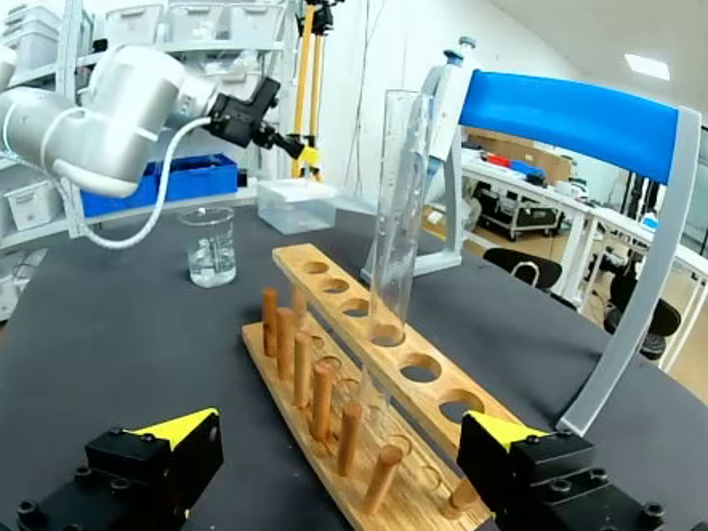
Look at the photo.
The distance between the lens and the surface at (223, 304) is 34.9 centimetres.
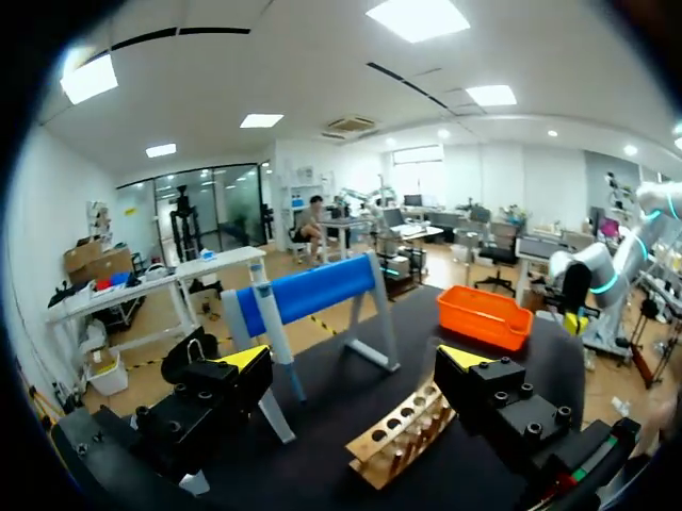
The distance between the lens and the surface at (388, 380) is 45.5 centimetres.
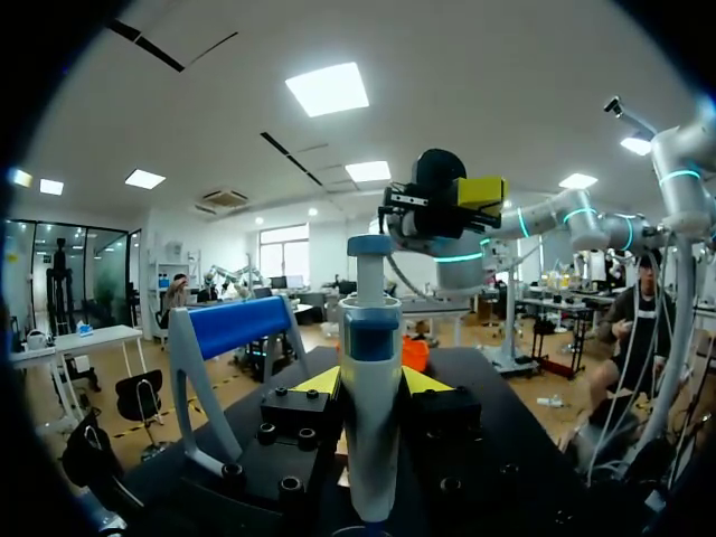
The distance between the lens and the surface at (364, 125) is 215.0 centimetres.
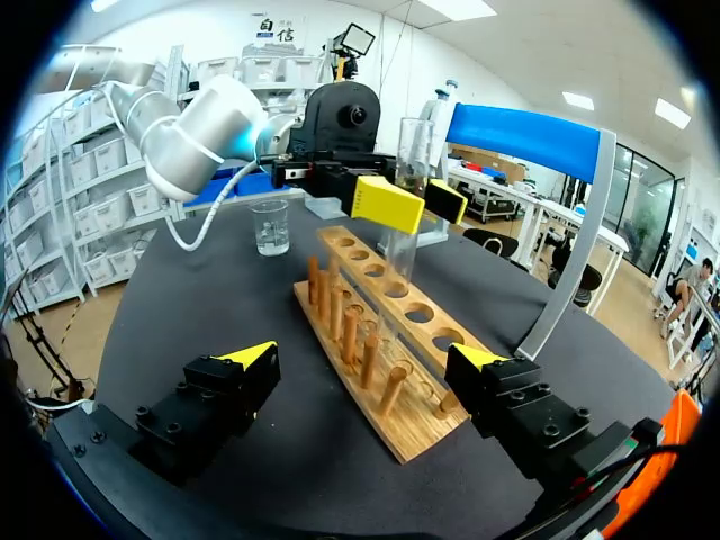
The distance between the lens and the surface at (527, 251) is 156.1 centimetres.
